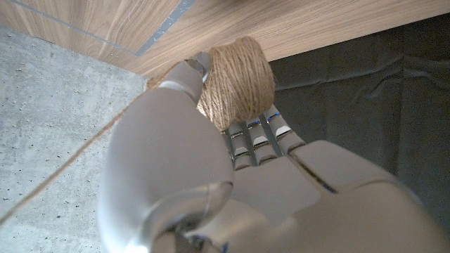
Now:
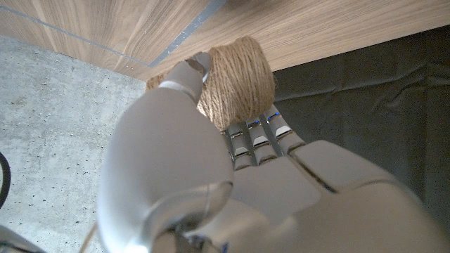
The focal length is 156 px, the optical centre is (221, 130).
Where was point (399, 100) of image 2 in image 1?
[378, 91]
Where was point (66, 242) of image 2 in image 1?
[46, 238]
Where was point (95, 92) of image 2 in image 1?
[78, 81]
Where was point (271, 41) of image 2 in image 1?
[258, 31]
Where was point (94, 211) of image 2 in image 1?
[77, 206]
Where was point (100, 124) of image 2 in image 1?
[83, 114]
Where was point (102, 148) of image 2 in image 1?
[85, 140]
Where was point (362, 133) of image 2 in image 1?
[344, 124]
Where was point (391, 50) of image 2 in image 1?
[373, 43]
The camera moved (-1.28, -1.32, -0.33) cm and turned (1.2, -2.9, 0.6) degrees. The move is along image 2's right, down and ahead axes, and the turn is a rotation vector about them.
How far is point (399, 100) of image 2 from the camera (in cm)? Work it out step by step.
Match in image 1: (378, 91)
Lens distortion: small
Without the rotation = (378, 91) rotated by (-1.2, 2.9, -0.6) degrees = (393, 91)
Parallax in y = 91 − 100 = -9 px, too small to triangulate
Estimated depth ≈ 26.1 cm
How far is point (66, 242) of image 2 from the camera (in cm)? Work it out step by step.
Match in image 1: (46, 238)
Lens distortion: small, but non-square pixels can throw off triangulation
Estimated depth ≈ 61.4 cm
